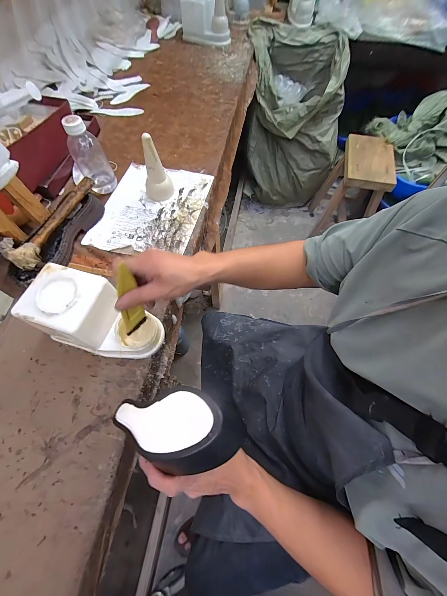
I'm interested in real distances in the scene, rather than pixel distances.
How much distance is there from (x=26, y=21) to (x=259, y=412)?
123.0cm

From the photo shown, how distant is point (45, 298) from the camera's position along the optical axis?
0.367m

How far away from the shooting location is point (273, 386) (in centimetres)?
53.4

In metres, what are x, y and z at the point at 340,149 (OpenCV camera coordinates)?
(0.678, -0.853, 1.418)

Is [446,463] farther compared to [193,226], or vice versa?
[193,226]

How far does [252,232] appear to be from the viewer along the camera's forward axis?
143.2 centimetres

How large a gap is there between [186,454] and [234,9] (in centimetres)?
160.4

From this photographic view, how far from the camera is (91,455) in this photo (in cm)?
37.4

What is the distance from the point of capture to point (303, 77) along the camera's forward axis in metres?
1.126

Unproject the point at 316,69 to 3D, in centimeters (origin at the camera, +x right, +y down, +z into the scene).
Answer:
(40.7, -99.6, 108.1)

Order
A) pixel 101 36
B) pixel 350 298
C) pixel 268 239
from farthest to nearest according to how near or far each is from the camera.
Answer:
1. pixel 268 239
2. pixel 101 36
3. pixel 350 298

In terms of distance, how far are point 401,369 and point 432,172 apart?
4.292 ft

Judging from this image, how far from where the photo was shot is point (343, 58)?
93.5cm

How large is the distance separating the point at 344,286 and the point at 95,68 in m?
1.163

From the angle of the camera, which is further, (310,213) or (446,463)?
(310,213)

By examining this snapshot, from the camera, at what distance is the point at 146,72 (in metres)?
0.933

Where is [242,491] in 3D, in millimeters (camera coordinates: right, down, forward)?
(25, 249, 308)

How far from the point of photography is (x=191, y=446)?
235mm

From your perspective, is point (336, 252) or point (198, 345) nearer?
point (336, 252)

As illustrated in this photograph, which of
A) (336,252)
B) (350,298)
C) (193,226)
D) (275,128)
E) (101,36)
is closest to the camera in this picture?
(350,298)

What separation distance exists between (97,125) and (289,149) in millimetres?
860

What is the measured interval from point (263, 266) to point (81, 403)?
377mm

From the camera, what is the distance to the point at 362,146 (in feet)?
3.500
